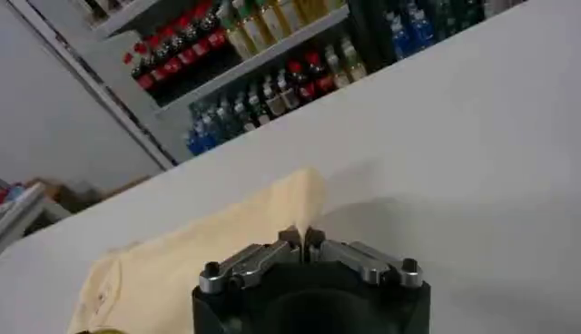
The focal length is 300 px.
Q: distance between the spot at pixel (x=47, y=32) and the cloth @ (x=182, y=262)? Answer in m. About 2.124 meters
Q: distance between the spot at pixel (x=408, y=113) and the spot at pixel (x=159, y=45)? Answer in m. About 1.131 meters
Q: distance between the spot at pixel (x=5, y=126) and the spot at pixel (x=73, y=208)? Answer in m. About 0.784 meters
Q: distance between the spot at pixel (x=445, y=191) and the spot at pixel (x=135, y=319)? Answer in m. About 0.305 meters
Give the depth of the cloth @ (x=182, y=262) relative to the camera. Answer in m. About 0.307 meters
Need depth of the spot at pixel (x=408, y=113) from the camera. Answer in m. About 0.323 meters
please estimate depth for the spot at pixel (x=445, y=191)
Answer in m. About 0.232 meters
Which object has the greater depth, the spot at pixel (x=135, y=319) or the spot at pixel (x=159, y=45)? The spot at pixel (x=159, y=45)
